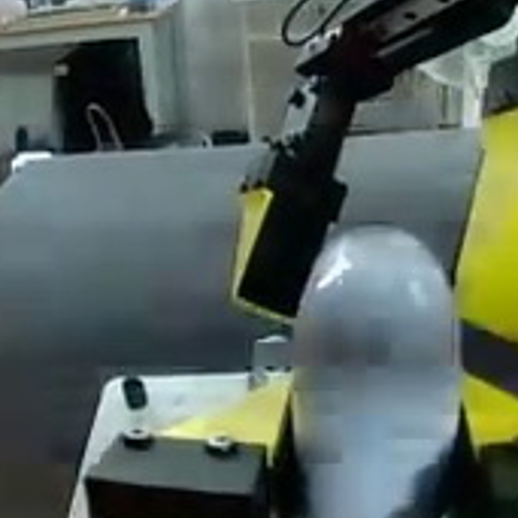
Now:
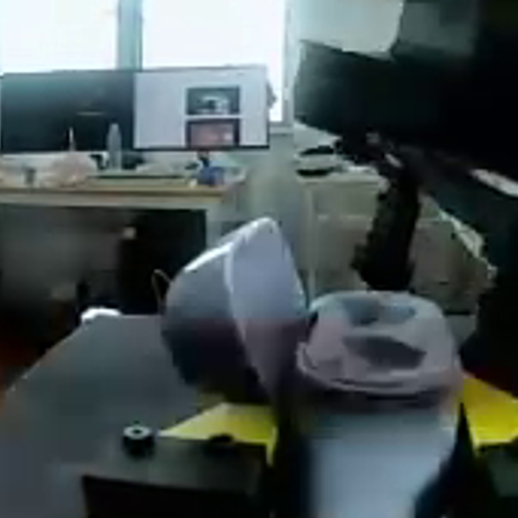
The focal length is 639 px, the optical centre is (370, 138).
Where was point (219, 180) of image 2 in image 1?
[151, 5]
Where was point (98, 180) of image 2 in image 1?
[28, 19]
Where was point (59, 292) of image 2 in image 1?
out of view
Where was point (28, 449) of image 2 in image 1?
out of view
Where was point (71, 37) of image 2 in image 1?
out of view
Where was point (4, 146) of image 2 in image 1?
out of view
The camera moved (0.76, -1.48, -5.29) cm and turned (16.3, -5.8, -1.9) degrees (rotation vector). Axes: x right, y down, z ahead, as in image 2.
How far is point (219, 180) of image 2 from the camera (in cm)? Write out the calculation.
Match in image 1: (151, 5)
Lens distortion: too large to triangulate
Depth ≈ 221.2 cm
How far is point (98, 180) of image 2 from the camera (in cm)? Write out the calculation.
Match in image 1: (28, 19)
Lens distortion: too large to triangulate
Depth ≈ 214.7 cm
